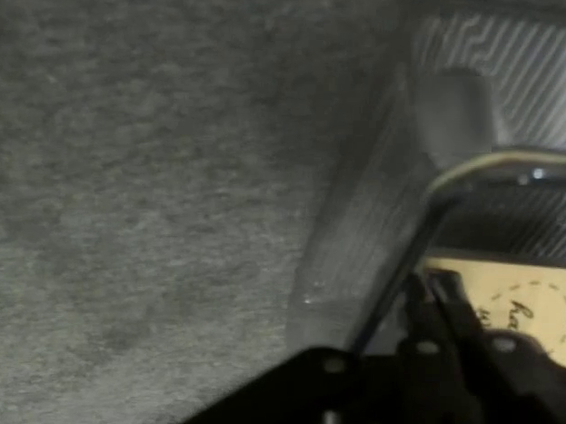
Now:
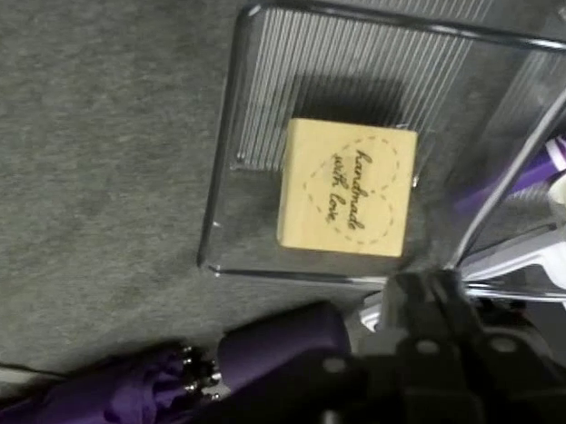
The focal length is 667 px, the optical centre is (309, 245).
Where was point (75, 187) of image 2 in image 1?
[102, 317]
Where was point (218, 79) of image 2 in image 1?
[328, 191]
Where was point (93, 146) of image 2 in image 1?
[132, 272]
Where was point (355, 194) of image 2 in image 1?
hidden
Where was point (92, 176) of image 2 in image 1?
[127, 305]
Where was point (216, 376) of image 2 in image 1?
out of view
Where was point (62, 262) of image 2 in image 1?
[77, 393]
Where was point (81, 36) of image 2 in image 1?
[128, 139]
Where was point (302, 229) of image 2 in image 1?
hidden
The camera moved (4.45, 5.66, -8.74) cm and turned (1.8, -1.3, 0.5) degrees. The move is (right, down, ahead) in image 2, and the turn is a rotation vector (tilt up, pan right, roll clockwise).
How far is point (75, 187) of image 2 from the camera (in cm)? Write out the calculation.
Same point in image 1: (102, 317)
Lens distortion: small
Without the rotation = (102, 317) rotated by (-1.8, 1.3, -0.5) degrees = (118, 339)
Shift in y = 339 - 187 = 152 px
Pixels from centre = 339 - 245 = 94 px
Depth = (focal length * move down - pixels from centre * move ahead) / shift = (667 * 5.66 - 94 * (-8.74)) / 152 = (3775.22 - (-821.56)) / 152 = 4596.78 / 152 = 30.2 cm
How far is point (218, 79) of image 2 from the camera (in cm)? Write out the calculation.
Same point in image 1: (328, 191)
Lens distortion: small
Without the rotation = (328, 191) rotated by (-1.8, 1.3, -0.5) degrees = (343, 212)
Shift in y = 212 - 79 = 133 px
Pixels from centre = 212 - 245 = -33 px
Depth = (focal length * move down - pixels from centre * move ahead) / shift = (667 * 5.66 - (-33) * (-8.74)) / 133 = (3775.22 - 288.42) / 133 = 3486.8 / 133 = 26.2 cm
